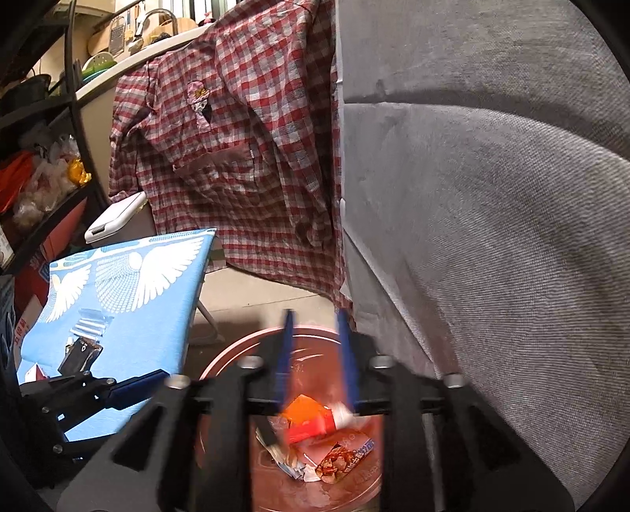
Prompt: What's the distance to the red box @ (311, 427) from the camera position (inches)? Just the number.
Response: 12.2

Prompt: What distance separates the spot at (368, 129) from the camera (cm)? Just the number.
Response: 22.3

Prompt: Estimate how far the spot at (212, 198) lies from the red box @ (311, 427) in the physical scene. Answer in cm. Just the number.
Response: 66.0

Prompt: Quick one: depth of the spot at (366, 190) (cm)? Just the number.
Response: 27.2

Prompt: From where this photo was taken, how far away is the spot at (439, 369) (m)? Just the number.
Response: 0.161

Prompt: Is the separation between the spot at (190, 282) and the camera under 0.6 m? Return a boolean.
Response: True

